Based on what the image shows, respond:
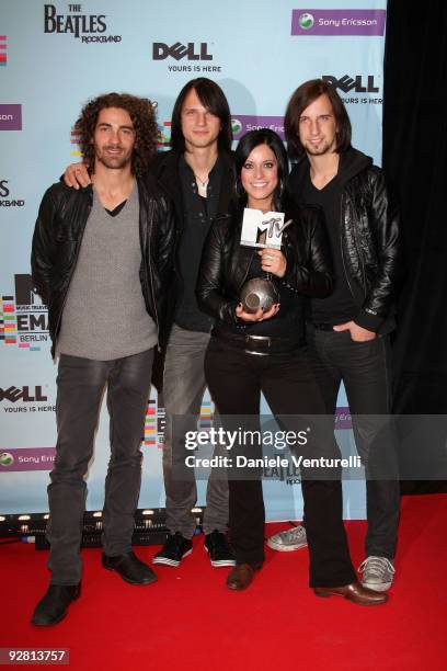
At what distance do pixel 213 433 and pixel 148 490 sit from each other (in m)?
0.85

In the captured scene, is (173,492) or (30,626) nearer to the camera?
(30,626)

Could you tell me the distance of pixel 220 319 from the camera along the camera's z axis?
2.92m

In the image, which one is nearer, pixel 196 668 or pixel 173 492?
pixel 196 668

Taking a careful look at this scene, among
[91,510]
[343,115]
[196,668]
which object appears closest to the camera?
[196,668]

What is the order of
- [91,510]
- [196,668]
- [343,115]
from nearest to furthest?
[196,668] < [343,115] < [91,510]

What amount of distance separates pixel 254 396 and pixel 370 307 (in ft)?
2.14

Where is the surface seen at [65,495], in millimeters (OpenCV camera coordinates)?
(-689, 694, 3000)

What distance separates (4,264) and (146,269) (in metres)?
1.21

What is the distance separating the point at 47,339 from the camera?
396 cm

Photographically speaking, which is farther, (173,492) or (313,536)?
(173,492)

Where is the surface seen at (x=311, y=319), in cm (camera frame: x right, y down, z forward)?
(41, -7, 321)

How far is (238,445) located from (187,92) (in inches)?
65.2

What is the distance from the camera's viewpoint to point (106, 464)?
13.5 ft

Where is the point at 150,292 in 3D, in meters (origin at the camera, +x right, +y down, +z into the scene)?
(-0.32, -0.19, 3.07)

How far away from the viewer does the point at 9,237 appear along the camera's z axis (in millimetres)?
3842

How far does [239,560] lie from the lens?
10.5 feet

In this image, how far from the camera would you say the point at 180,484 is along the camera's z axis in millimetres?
3479

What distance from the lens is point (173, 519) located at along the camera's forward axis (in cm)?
352

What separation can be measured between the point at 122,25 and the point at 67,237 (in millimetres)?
1461

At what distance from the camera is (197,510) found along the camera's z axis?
3.68m

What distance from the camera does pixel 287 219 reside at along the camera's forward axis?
9.61ft

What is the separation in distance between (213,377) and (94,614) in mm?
1134
